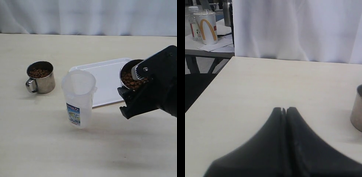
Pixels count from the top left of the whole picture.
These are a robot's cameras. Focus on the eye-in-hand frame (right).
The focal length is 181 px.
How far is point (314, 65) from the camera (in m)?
0.660
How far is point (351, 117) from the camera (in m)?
0.406
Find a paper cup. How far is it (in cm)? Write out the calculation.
Position in the image: (207, 27)
Edge pixels: (204, 10), (210, 44)
Span in pixels = sqrt((210 - 204)^2 + (44 - 10)^2) = 35 px
Real span ≈ 15.2 cm
Distance = focal length * real span / span in pixels = 181 * 15.2 / 35 = 78.6 cm
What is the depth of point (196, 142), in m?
0.344
